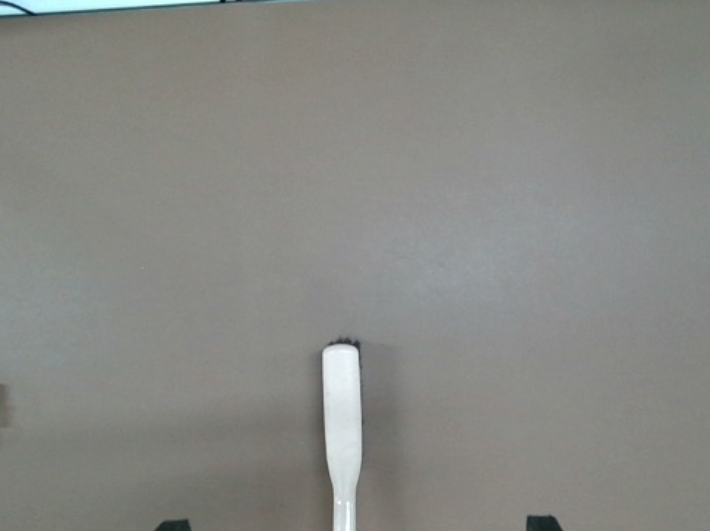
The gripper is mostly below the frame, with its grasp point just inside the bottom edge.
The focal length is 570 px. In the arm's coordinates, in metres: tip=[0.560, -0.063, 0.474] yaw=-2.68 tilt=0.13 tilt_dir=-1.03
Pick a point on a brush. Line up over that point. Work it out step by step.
Brush: pixel (343, 436)
Going straight down, the gripper lands at: (388, 378)
Offset right in the image: about -0.047 m
Offset up in the image: about -0.056 m
Image right, in the arm's axes = (cos(yaw), sin(yaw)) = (cos(-2.68), sin(-2.68)) = (-0.895, -0.445)
Image up, in the arm's axes = (-sin(yaw), cos(yaw)) = (0.445, -0.895)
Move = offset right * image right + offset up * image up = -0.047 * (-0.895, -0.445) + (-0.056) * (0.445, -0.895) = (0.017, 0.071) m
Goal = tip + move = (0.560, -0.063) + (0.017, 0.071) = (0.577, 0.008) m
Length of the move = sqrt(0.017^2 + 0.071^2) = 0.073 m
Lined up to begin with (within 0.02 m)? 0.073 >= 0.02, so no
